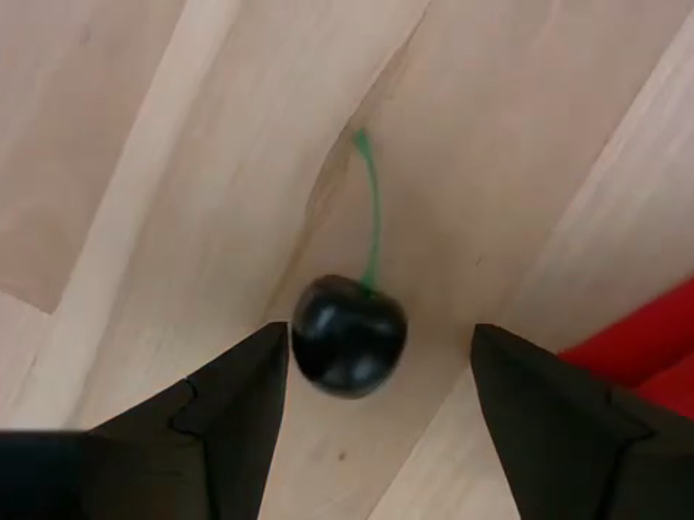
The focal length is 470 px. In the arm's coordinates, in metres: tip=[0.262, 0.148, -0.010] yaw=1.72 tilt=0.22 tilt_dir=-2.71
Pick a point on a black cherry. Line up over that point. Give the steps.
Black cherry: at (349, 337)
Spot straight below the gripper: (384, 346)
Offset right in the image ≈ -0.007 m
Offset up in the image ≈ 0.006 m
Image right, in the arm's axes = (cos(yaw), sin(yaw)) = (cos(1.72), sin(1.72)) = (-0.149, 0.989)
Image up, in the arm's axes = (-sin(yaw), cos(yaw)) = (-0.989, -0.149)
Move = offset right · image right + offset up · image up = -0.007 · (-0.149, 0.989) + 0.006 · (-0.989, -0.149) = (-0.005, -0.008) m
New position = tip + move = (0.262, 0.148) + (-0.005, -0.008) = (0.257, 0.140) m
Length of the move = √((-0.005)² + (-0.008)²) = 0.009 m
Lined up before moving (within 0.02 m)? 0.009 < 0.02, so yes
